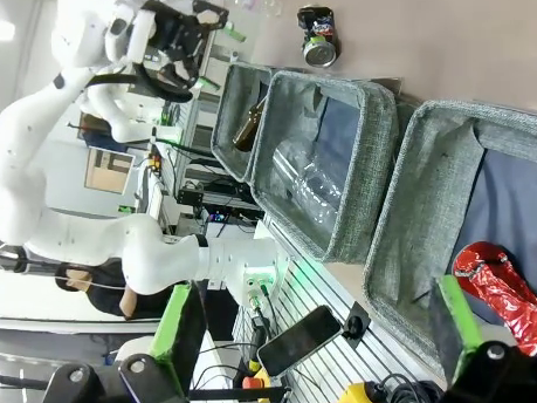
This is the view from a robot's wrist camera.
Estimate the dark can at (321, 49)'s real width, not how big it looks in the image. Around 5.8 cm, I'd say.
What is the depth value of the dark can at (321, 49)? Approximately 70.8 cm.
